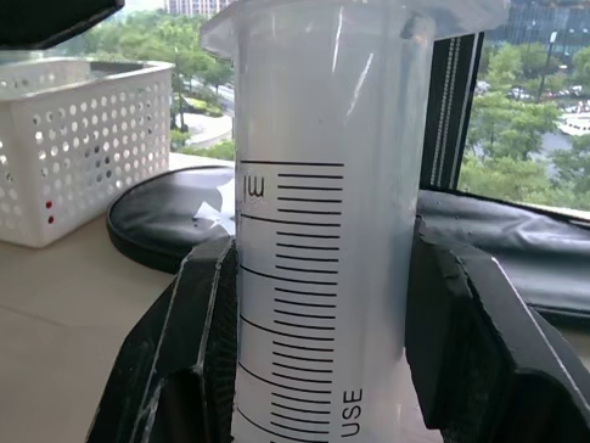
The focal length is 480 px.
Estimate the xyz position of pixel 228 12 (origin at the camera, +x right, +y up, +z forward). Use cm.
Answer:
(-1.3, 3.9, 8.9)

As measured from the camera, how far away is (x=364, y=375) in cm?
9.0

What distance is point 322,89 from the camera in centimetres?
8.1

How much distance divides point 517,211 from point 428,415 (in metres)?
0.385

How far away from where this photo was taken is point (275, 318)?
0.292 ft

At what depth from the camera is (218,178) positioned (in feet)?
1.606

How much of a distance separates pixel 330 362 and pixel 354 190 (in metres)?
0.032

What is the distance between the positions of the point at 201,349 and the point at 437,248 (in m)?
0.044

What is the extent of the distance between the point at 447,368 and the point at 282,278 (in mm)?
31

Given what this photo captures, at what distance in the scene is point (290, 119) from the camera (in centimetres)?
8.3

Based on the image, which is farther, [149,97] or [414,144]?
[149,97]

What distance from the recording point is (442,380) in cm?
7.5

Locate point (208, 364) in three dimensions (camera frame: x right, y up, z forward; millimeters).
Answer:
(-12, -19, 63)

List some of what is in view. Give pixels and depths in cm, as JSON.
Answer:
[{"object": "syringe barrel", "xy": [307, 216], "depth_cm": 8.4}]

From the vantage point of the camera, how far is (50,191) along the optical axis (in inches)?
14.67

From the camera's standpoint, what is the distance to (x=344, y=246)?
0.277 feet

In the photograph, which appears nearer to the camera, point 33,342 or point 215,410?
point 215,410

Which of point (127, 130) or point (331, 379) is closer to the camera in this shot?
point (331, 379)
